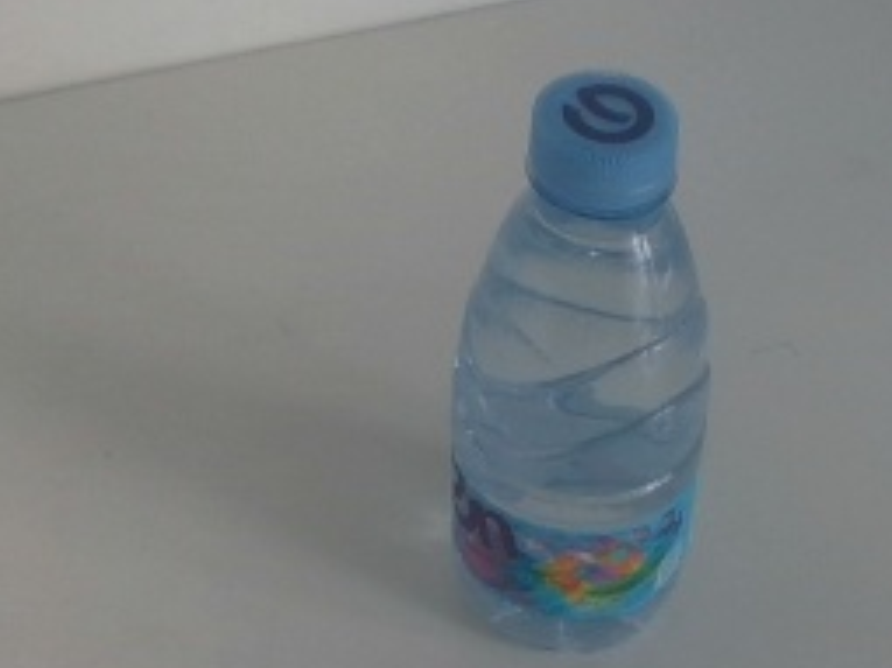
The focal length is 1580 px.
Teleop here, how wide is the bottle at (582, 379) so I can set the jaws? Reply in plain English. From the image, the width of the bottle at (582, 379) is estimated at 2.3 inches.
The blue cap at (606, 124) width? Reply in plain English. The real-world width of the blue cap at (606, 124) is close to 1.1 inches.
